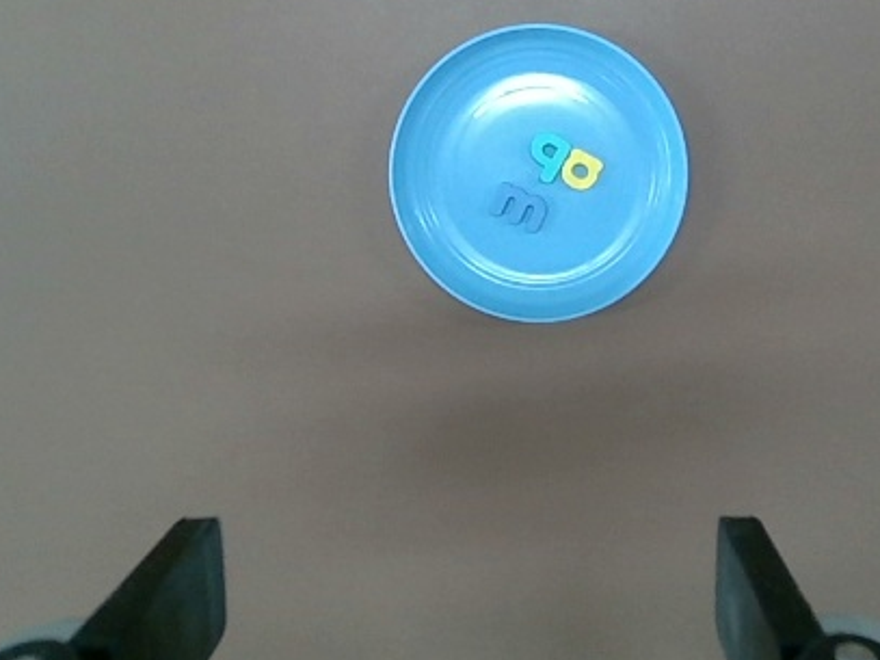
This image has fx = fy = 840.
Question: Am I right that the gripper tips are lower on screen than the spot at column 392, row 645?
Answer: no

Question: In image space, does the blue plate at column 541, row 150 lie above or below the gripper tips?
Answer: above

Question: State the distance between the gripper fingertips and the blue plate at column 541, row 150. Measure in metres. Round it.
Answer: approx 0.42 m

